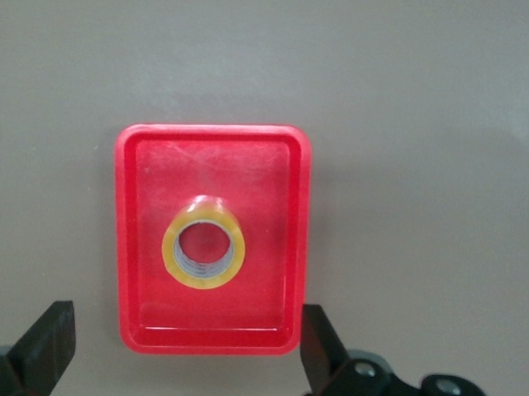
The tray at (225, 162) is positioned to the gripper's right.
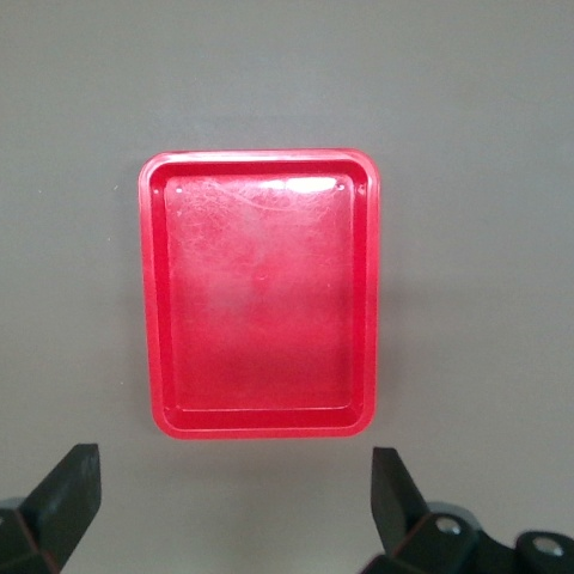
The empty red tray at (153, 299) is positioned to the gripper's left.
